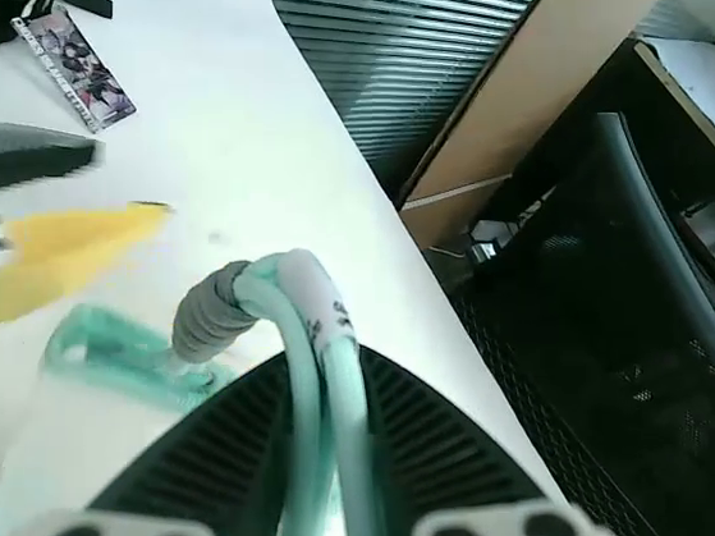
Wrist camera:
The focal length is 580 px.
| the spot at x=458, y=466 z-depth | 0.094 metres |
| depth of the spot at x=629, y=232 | 0.502 metres |
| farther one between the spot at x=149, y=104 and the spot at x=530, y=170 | the spot at x=530, y=170 |
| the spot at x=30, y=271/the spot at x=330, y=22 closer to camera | the spot at x=30, y=271 |
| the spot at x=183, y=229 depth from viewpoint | 0.472 metres |
